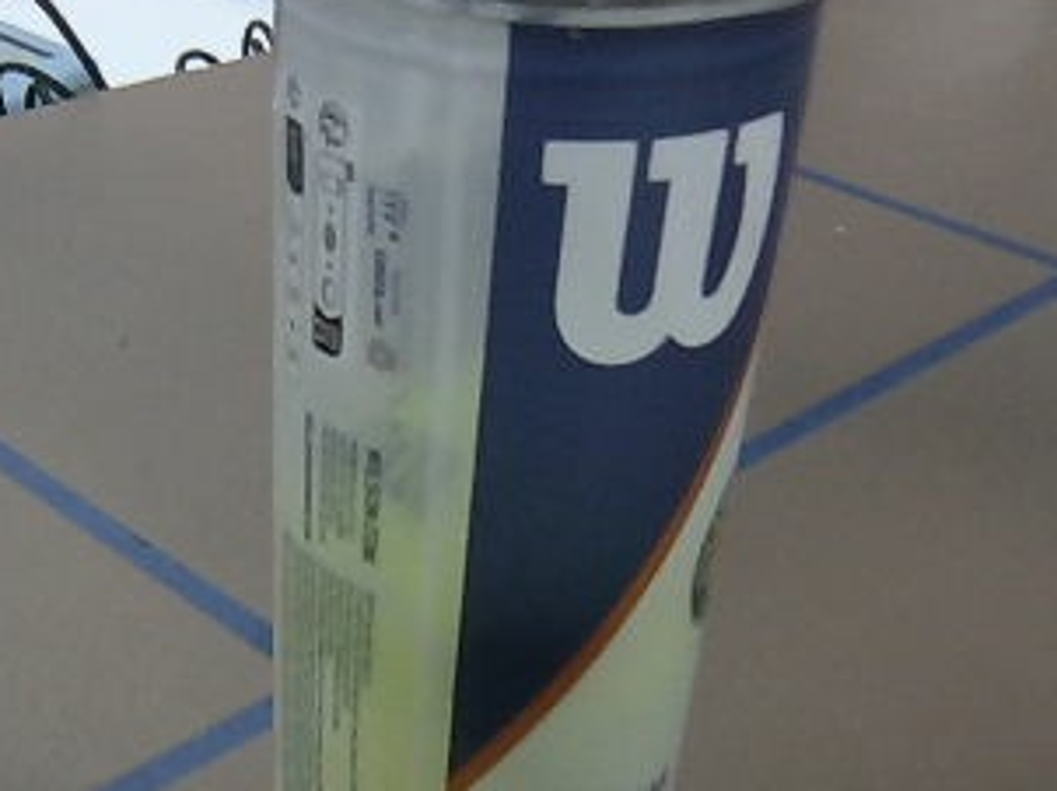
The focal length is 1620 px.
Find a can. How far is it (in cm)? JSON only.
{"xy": [540, 36], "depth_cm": 20.4}
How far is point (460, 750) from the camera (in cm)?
27.4
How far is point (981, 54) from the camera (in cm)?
73.0
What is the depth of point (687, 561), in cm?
26.2
